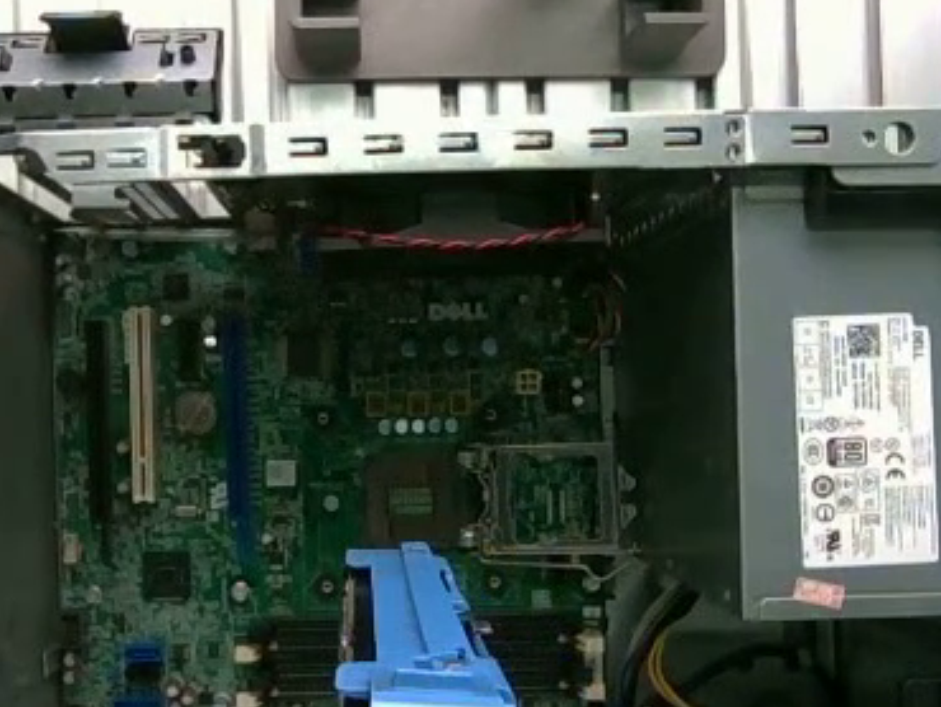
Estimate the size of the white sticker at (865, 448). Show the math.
Actual size ≈ 7.7 cm
Opposite edges: (860, 317), (870, 566)
Apparent size = sqrt((870 - 860)^2 + (566 - 317)^2) = 249 px
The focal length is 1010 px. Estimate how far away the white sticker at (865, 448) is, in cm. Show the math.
Depth = focal length * actual size / apparent size = 1010 * 7.7 / 249 = 31.2 cm
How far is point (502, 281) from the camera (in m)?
0.450
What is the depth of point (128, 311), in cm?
44.8
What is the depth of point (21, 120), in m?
0.341
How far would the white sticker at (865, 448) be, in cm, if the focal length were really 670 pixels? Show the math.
Depth = focal length * actual size / apparent size = 670 * 7.7 / 249 = 20.7 cm
